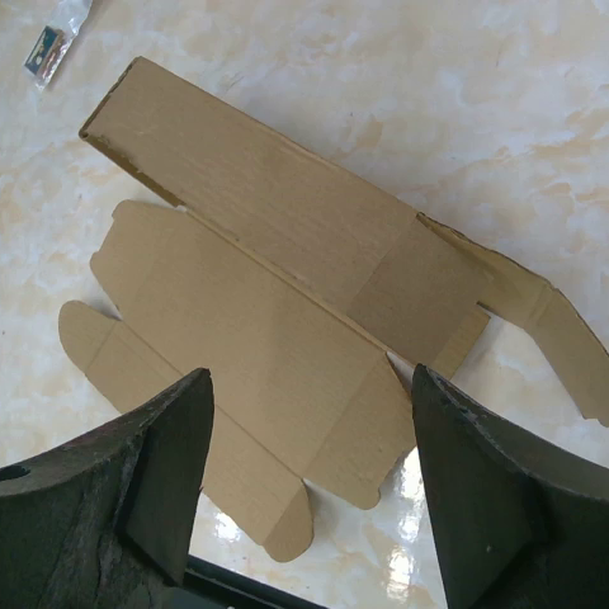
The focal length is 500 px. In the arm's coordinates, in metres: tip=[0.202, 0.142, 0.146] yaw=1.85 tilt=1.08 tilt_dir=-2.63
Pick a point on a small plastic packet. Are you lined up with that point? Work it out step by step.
Small plastic packet: at (67, 18)
Going straight down, the gripper lands at: (411, 381)
Error right in the picture ≈ -0.275 m
Error up in the picture ≈ 0.294 m
Picture right, in the arm's axes = (cos(yaw), sin(yaw)) = (cos(1.85), sin(1.85)) = (-0.276, 0.961)
Picture up, in the arm's axes = (-sin(yaw), cos(yaw)) = (-0.961, -0.276)
Move = error right × picture right + error up × picture up = -0.275 × (-0.276, 0.961) + 0.294 × (-0.961, -0.276) = (-0.207, -0.345) m
Target = tip + move = (0.202, 0.142) + (-0.207, -0.345) = (-0.005, -0.203) m
Distance to move = √((-0.207)² + (-0.345)²) = 0.402 m
Lined up (within 0.02 m)? 0.402 ≥ 0.02, so no
